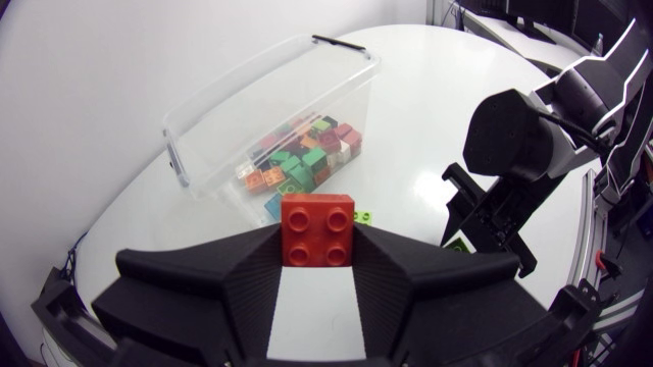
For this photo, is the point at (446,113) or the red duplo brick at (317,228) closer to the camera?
The red duplo brick at (317,228).
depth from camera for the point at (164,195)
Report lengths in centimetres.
42.8 cm.
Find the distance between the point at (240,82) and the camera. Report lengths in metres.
0.337 m.
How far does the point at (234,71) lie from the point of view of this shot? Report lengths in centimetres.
32.3 cm.
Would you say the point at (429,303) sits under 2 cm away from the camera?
No.
